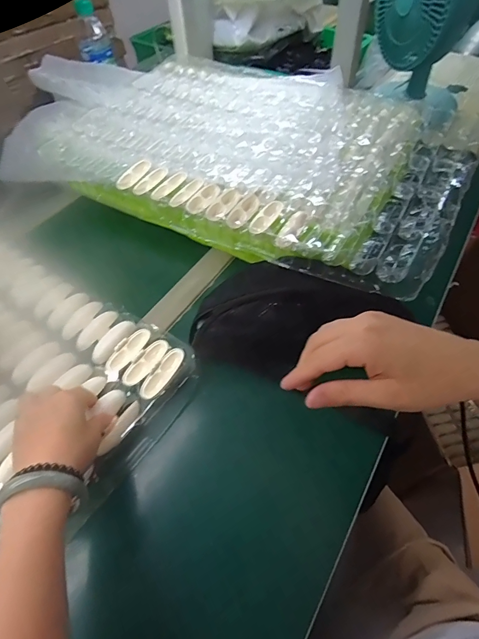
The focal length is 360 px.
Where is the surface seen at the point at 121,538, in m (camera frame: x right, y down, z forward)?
(-0.119, 0.222, 0.375)

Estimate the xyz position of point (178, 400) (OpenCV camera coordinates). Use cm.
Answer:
(-7.3, 9.6, 43.5)

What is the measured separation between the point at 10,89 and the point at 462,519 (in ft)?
4.934

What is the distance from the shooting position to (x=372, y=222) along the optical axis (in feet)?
1.416

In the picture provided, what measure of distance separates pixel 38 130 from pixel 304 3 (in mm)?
657

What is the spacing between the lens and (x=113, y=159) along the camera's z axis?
0.560 meters

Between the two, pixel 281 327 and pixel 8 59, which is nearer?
pixel 281 327

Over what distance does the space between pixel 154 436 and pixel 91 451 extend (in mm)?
92

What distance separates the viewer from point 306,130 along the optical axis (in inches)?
22.71

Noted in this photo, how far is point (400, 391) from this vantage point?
0.234 m

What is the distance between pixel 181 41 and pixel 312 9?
33.9 cm

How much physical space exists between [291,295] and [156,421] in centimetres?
21.4

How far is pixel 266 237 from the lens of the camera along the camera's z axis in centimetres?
41.3

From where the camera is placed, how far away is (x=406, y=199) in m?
0.448

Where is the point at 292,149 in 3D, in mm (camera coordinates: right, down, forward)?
(79, -254, 541)

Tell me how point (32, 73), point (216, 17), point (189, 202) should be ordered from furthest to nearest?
point (216, 17) → point (32, 73) → point (189, 202)

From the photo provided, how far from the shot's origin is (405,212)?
1.436ft

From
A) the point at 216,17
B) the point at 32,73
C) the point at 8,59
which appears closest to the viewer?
the point at 32,73

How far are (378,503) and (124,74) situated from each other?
87.2 centimetres

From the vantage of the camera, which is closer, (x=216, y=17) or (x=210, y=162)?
(x=210, y=162)

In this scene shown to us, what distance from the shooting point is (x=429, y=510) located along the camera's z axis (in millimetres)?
728

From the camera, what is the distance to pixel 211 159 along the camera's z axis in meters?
0.546

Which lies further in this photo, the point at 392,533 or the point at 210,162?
the point at 210,162
